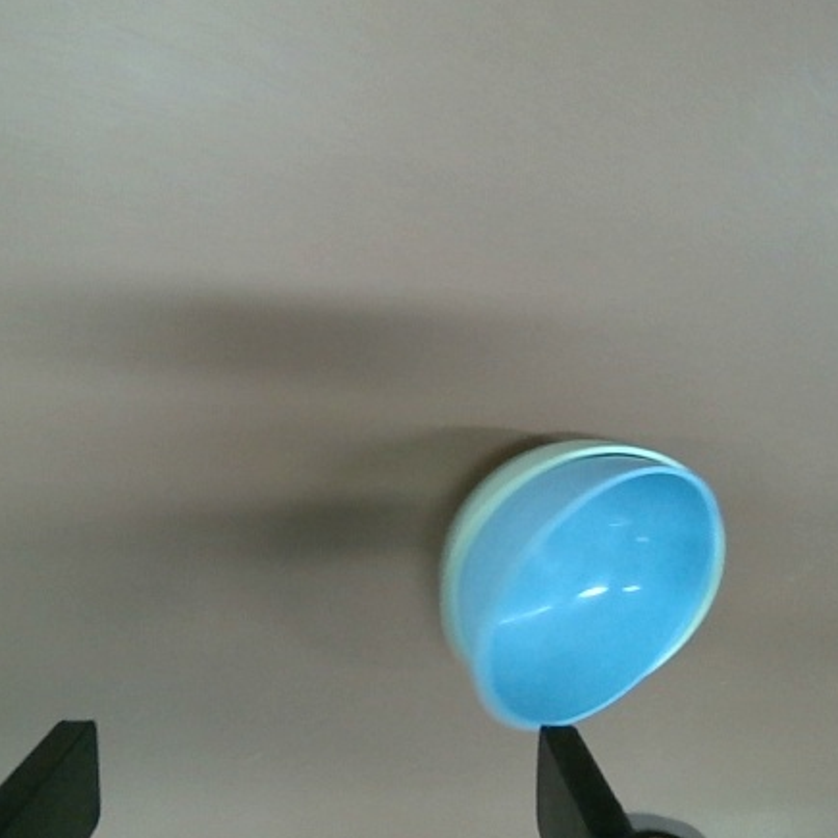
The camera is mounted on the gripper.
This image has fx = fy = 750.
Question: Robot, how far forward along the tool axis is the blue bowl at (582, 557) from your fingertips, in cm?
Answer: About 20.1 centimetres.

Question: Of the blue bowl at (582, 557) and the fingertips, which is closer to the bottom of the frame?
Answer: The fingertips.

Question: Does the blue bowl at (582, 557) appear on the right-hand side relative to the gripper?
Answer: yep

